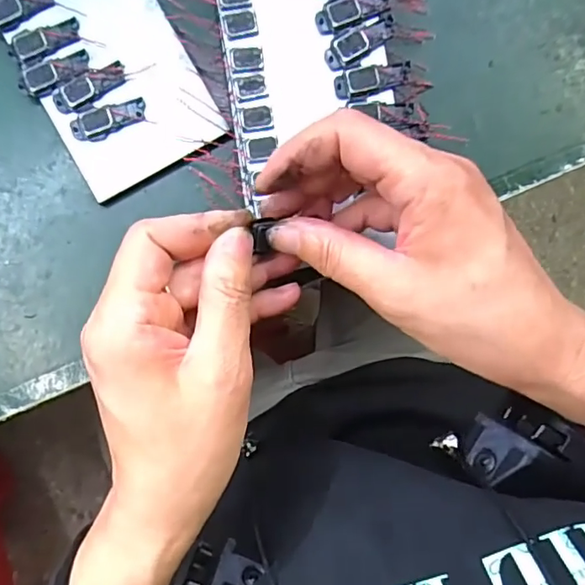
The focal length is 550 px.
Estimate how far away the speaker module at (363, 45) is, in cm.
28.1
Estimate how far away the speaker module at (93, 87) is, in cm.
29.0
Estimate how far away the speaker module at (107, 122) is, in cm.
29.0
